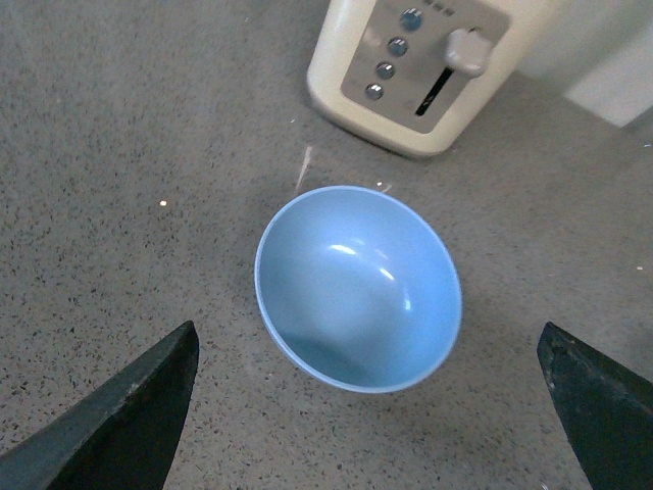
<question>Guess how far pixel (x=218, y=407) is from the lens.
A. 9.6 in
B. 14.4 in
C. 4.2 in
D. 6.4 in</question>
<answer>A.</answer>
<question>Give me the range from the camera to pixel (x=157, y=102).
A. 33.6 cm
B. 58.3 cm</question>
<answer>A.</answer>
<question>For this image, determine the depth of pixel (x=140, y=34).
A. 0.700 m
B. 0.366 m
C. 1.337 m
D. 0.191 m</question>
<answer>B.</answer>
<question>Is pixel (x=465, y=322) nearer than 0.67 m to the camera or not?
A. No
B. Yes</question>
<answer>B.</answer>
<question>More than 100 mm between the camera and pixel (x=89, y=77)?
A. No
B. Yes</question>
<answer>B.</answer>
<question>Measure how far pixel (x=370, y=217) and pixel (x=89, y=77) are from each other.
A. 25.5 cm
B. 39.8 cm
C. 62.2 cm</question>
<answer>A.</answer>
